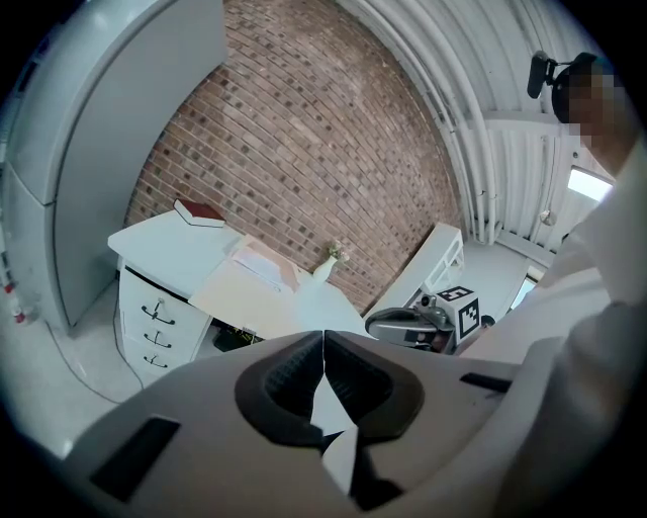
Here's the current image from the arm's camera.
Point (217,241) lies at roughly 0.613 m from the camera.
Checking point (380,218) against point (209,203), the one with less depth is point (209,203).
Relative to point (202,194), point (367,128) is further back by 0.178 m.
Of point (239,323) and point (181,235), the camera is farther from point (181,235).
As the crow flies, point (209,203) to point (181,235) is 0.397 m.
